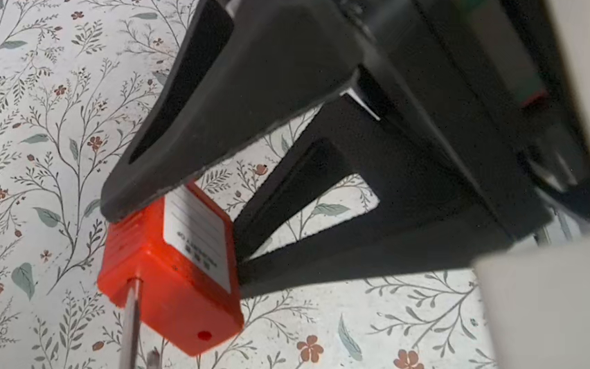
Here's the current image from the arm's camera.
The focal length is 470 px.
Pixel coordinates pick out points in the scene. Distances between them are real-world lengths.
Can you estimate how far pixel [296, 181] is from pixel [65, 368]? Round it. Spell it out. Twenty-six centimetres.
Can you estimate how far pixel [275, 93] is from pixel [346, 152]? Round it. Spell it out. Six centimetres.
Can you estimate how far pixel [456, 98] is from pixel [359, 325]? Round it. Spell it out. Twenty-nine centimetres.
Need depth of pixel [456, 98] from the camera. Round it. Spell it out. Eleven centimetres.
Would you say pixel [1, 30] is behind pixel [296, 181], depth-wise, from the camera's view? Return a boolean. True
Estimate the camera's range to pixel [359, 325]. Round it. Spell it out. Thirty-eight centimetres.
